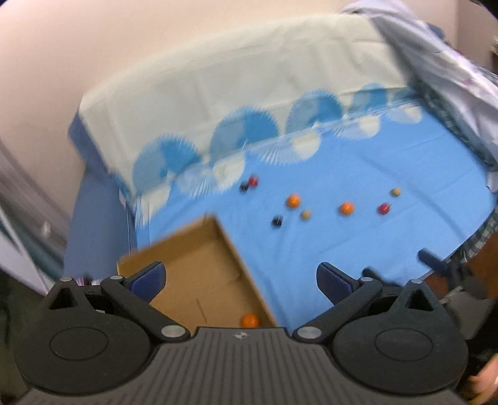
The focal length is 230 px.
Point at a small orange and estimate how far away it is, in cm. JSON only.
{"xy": [249, 319], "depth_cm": 44.7}
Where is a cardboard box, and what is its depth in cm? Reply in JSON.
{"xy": [210, 288], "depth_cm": 54.2}
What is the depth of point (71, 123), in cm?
58.9
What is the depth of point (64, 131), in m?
0.724
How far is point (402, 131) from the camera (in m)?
0.753
